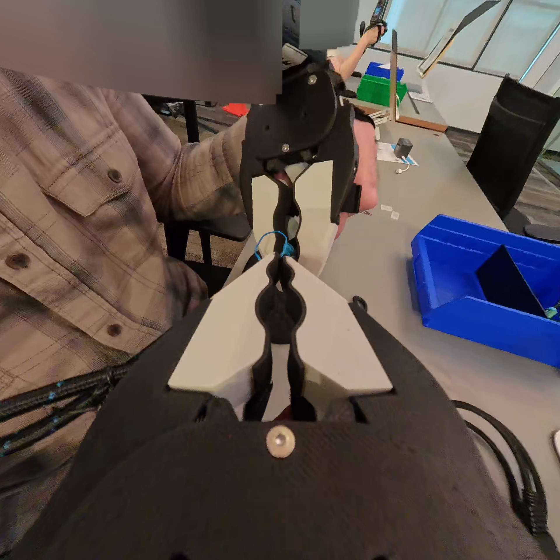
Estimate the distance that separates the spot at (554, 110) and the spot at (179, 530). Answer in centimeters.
approximately 126.8 cm
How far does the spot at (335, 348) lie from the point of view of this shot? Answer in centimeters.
approximately 7.5 cm
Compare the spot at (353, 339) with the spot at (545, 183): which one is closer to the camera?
the spot at (353, 339)
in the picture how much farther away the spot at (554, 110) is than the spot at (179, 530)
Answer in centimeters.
approximately 70.4 cm
